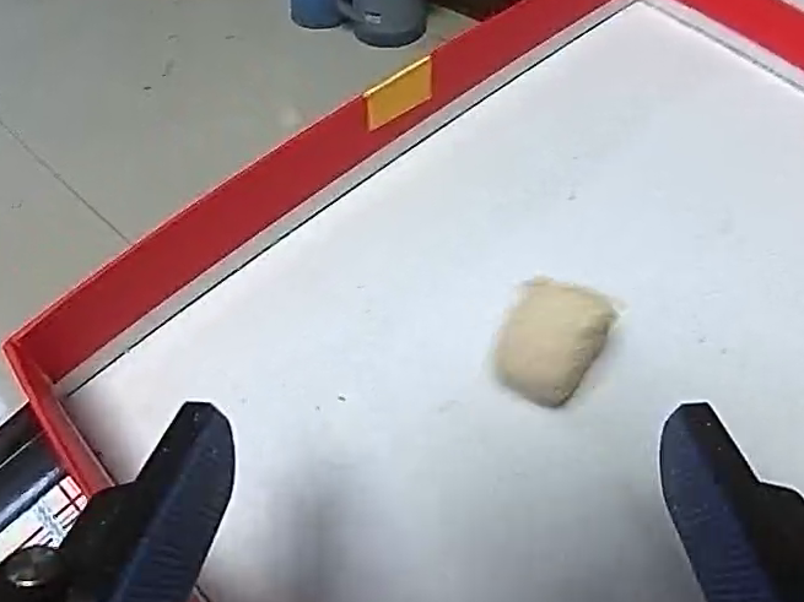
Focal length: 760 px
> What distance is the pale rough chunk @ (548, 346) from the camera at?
16.1 centimeters
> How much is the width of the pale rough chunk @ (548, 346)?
2.2 centimeters
